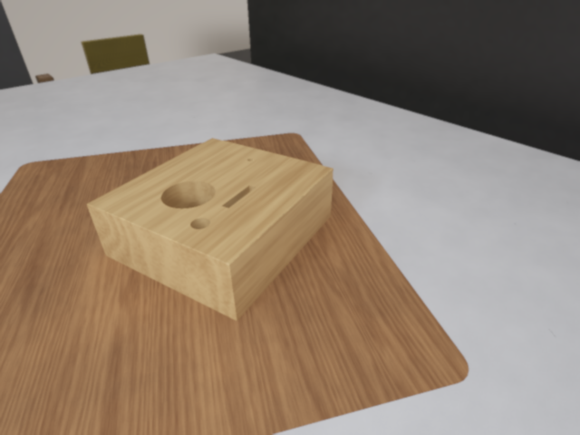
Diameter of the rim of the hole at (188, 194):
4.2 centimeters
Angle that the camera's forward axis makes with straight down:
55 degrees
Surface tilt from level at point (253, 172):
0 degrees
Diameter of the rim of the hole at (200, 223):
1.4 centimeters
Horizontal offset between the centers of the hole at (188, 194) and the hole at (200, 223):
4.3 centimeters
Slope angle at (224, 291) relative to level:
90 degrees
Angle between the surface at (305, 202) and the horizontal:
90 degrees
